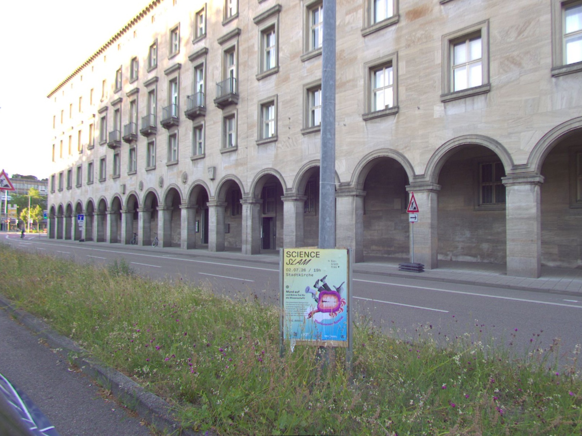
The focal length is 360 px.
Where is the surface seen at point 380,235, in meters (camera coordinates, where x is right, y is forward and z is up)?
(4.88, 19.55, -0.91)

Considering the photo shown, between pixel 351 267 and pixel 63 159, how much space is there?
48.6 metres

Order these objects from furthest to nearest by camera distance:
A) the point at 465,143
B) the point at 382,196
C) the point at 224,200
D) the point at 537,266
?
the point at 224,200 > the point at 382,196 > the point at 465,143 > the point at 537,266

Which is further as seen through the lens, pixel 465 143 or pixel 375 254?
pixel 375 254

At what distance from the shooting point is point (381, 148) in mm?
15777

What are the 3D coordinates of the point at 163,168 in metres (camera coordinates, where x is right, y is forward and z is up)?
(-10.19, 29.51, 3.83)

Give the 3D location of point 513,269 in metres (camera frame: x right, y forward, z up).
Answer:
(7.59, 12.12, -1.70)

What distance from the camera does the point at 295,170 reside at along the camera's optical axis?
19352 mm

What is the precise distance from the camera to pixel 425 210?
1431 cm

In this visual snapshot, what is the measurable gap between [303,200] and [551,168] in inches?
442

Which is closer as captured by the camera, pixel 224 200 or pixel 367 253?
pixel 367 253

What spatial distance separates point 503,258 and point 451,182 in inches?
157

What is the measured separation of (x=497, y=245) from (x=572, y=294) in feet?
20.3

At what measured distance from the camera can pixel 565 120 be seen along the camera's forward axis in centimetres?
1117

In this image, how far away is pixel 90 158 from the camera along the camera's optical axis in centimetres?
4149

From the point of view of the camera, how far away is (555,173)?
14.2 metres

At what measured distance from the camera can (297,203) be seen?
1944cm

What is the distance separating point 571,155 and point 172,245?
29.9m

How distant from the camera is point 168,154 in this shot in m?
29.0

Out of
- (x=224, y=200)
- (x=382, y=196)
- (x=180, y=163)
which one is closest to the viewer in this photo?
(x=382, y=196)

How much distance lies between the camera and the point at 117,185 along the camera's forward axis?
35853 millimetres

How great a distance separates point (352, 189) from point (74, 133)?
41951 millimetres

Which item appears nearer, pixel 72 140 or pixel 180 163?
pixel 180 163
